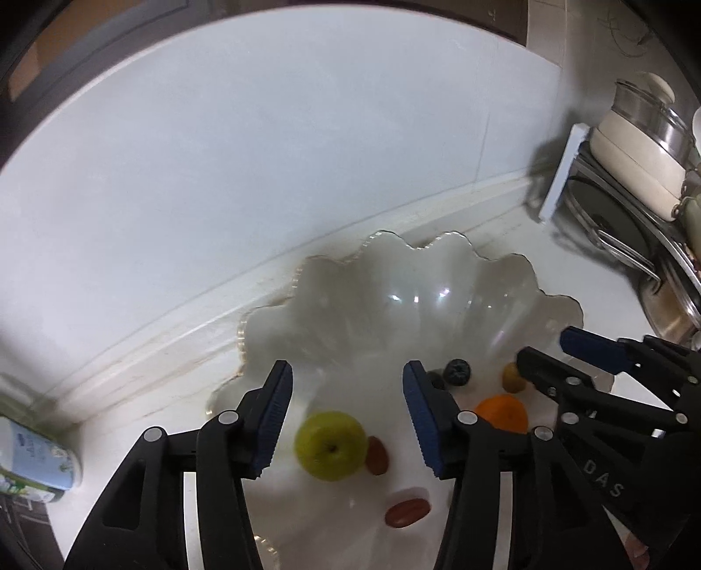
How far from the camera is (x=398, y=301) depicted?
22.1cm

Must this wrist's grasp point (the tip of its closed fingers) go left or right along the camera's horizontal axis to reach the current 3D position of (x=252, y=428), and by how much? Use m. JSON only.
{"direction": "left", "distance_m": 0.029}

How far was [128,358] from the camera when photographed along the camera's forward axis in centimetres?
18.6

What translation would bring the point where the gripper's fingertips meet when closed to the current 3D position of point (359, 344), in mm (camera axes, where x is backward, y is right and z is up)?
(-86, 11, -3)

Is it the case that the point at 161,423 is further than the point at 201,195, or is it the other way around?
the point at 161,423

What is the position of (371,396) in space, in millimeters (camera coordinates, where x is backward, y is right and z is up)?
(-199, 19, -76)

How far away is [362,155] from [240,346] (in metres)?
0.164

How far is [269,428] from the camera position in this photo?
0.251ft

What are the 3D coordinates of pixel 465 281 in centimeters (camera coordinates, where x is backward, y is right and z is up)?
(-21.3, 10.0, 1.4)

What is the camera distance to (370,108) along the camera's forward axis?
0.156 meters

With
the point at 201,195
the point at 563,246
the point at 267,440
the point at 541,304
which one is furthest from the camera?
the point at 563,246

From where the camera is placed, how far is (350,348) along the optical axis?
215 millimetres

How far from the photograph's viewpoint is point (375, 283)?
0.216 m

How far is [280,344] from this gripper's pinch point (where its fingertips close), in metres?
0.072

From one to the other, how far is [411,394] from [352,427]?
7.1 centimetres

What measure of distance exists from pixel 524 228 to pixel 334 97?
0.319 metres

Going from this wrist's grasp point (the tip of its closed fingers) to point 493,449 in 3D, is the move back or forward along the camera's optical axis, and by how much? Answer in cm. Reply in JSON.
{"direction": "back", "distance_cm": 7.3}

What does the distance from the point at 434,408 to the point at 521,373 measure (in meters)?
0.086

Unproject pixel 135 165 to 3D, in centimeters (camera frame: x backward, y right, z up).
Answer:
(-10.4, -12.1, 7.6)

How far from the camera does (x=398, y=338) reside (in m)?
0.222

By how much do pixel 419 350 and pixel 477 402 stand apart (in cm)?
6.6

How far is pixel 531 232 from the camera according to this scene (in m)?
0.312

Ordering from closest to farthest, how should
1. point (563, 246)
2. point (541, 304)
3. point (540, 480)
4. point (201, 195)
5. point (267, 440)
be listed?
point (540, 480) < point (267, 440) < point (201, 195) < point (541, 304) < point (563, 246)

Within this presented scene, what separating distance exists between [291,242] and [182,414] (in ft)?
0.617

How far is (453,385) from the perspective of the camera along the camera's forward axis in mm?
196

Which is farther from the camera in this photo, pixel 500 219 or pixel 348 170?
pixel 500 219

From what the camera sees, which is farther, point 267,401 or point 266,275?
point 266,275
